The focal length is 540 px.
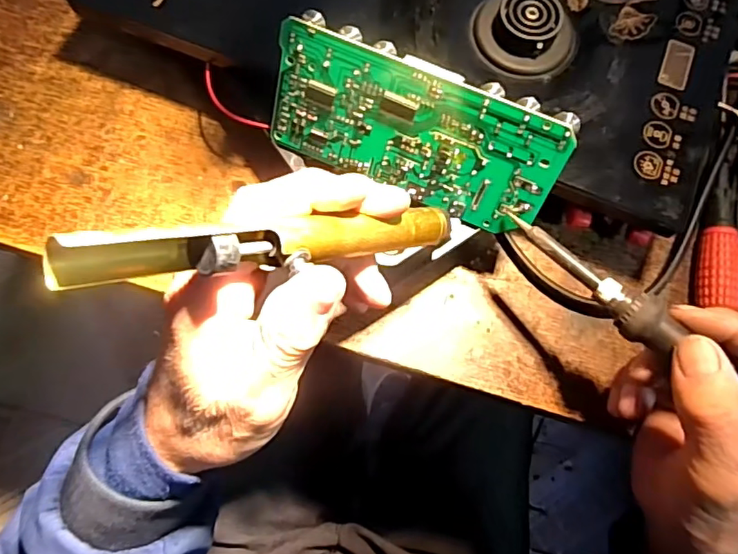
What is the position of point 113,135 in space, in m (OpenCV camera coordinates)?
(-0.159, -0.088, 0.339)

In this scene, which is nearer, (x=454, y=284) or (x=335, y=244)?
(x=335, y=244)

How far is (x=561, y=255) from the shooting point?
266 mm

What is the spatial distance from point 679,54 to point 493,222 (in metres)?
0.15

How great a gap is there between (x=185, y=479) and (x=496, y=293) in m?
0.19

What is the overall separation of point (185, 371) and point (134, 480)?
7.1 cm

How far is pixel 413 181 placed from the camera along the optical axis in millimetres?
291

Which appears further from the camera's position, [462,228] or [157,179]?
[157,179]

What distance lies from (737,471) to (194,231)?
0.23m

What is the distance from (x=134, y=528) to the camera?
10.02 inches

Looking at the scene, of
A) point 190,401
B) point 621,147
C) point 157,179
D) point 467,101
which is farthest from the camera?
point 157,179

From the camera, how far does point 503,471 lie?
0.54m

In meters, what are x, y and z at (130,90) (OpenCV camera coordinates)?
(-0.153, -0.119, 0.349)

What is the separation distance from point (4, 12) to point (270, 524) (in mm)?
469

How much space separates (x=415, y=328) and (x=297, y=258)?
0.445 ft

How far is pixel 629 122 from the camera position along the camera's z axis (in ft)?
0.99

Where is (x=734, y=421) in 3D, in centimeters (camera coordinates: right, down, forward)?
(14.4, 5.7, 21.4)

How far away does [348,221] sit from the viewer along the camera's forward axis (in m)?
0.22

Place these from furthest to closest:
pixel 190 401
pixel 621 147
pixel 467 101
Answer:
pixel 621 147, pixel 467 101, pixel 190 401

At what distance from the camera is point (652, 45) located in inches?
12.40

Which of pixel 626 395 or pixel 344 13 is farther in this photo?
pixel 344 13

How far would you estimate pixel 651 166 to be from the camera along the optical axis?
0.29m

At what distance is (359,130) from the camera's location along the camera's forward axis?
0.931 ft
